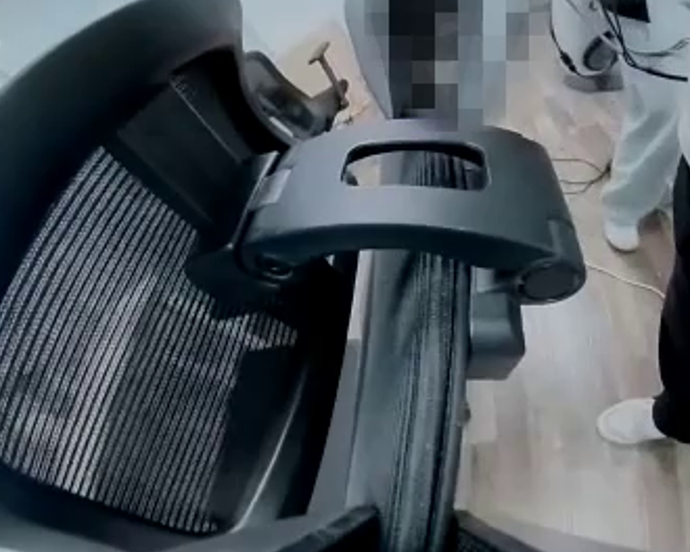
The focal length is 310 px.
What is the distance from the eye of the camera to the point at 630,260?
763 millimetres

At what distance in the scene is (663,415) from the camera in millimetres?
399

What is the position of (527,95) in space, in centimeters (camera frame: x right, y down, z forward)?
(96.7, -109.7, 159.0)

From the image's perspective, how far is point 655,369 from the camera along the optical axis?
556mm

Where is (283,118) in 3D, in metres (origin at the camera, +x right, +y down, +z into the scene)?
(-0.353, -0.877, 1.784)

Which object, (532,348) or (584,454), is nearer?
(584,454)

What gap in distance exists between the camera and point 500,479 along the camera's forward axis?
0.638m

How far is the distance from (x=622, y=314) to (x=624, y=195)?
0.370 meters

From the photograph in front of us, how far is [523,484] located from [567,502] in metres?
0.125

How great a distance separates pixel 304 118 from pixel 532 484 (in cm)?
194.4

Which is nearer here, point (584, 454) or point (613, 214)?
point (584, 454)

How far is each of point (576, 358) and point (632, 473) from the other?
0.350 m

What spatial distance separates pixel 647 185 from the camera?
67.5 cm

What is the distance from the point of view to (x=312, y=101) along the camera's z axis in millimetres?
1738

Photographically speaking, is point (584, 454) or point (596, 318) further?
point (596, 318)

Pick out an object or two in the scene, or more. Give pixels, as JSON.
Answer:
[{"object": "backrest", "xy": [412, 396]}, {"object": "slotted bracket", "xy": [412, 201]}]

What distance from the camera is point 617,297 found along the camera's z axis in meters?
0.726

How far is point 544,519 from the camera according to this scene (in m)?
0.513
